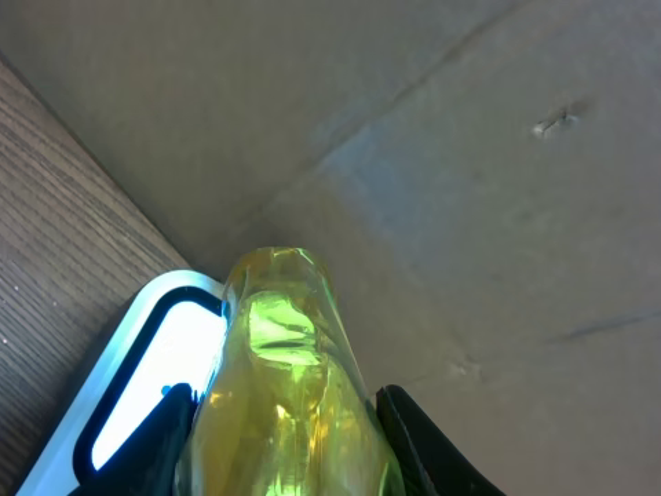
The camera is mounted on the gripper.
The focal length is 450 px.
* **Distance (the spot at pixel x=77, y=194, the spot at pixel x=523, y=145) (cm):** 25.1
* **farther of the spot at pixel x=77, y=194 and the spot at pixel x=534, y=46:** spot at pixel x=77, y=194
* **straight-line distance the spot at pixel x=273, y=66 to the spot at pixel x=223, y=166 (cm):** 7.0
